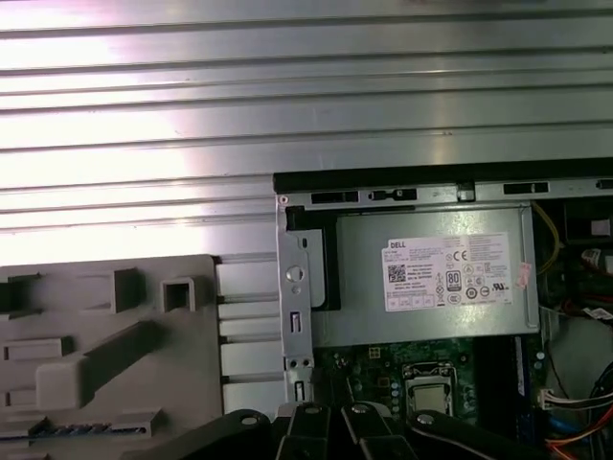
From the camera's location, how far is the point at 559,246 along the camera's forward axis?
1.003 ft

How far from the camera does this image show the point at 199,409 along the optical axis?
0.367 metres

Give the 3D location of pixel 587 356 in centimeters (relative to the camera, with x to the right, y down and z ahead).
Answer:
(28.7, 12.3, 38.1)

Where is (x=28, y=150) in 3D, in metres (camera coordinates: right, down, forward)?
(-0.279, -0.085, 0.378)

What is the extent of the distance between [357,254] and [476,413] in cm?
25.2

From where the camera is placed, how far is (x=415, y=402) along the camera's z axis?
1.175 feet

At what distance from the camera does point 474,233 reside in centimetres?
22.7

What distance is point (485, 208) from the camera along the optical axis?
0.227 meters

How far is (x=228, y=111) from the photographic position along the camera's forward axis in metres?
0.382

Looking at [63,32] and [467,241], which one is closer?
[467,241]

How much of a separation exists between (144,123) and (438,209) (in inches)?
11.94

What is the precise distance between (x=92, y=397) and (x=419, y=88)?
0.388 m

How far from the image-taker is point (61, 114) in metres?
0.380

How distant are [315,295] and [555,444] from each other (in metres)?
0.293

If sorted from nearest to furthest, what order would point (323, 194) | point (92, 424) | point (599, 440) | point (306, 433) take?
point (306, 433)
point (323, 194)
point (599, 440)
point (92, 424)

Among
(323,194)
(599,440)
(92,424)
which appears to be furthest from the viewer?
(92,424)

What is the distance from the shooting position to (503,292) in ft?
0.743

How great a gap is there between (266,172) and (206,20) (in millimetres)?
167

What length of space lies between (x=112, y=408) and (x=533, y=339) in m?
0.414

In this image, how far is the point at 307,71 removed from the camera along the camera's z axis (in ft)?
1.263

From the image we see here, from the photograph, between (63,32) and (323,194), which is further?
(63,32)

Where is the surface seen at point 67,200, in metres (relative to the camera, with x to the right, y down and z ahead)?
(-0.238, -0.034, 0.377)

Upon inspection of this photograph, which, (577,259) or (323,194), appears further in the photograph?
(577,259)
